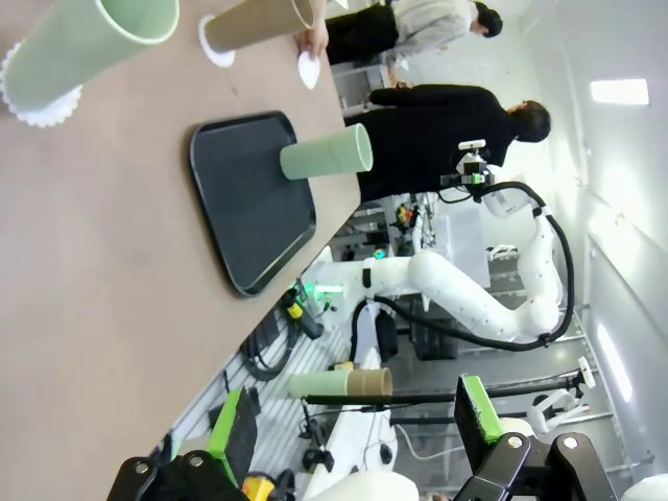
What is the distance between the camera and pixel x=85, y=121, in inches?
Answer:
Its depth is about 12.3 inches.
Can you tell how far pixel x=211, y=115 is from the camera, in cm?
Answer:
Roughly 51.5 centimetres from the viewpoint.
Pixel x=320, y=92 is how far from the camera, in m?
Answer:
It's about 0.954 metres away.
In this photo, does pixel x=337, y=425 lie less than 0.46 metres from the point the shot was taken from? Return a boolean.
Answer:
false
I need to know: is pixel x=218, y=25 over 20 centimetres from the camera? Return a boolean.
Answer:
true
